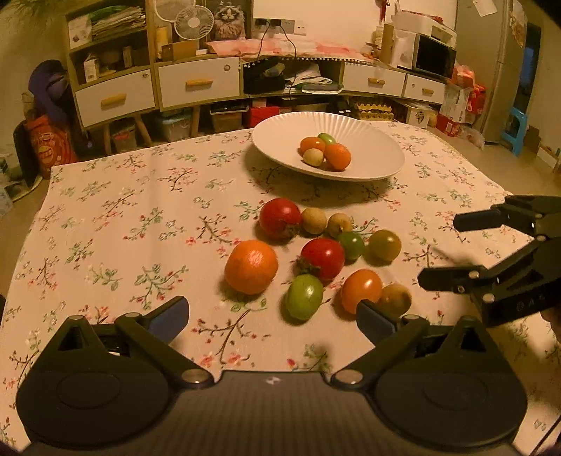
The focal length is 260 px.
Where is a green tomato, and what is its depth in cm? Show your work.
Position in the image: (304, 296)
Edge pixels: (295, 318), (313, 275)
Size in pixels = √((313 − 295)² + (318 − 275)²) = 47 px
Physical size ≈ 3.4 cm
Distance = focal length × physical size / size in pixels = 260 × 3.4 / 47 = 18.8 cm
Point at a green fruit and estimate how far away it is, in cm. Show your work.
Position in the image: (351, 241)
Edge pixels: (346, 231), (357, 257)
Size in pixels = √((357 − 346)² + (257 − 231)²) = 28 px
Physical size ≈ 2.6 cm
Distance = focal length × physical size / size in pixels = 260 × 2.6 / 28 = 24.1 cm
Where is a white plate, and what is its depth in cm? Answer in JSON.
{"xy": [378, 157], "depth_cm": 33.7}
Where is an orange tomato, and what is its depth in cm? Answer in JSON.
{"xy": [363, 284], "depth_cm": 18.7}
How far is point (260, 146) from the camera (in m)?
0.309
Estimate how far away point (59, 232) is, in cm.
24.5
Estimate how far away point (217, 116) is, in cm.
114.1
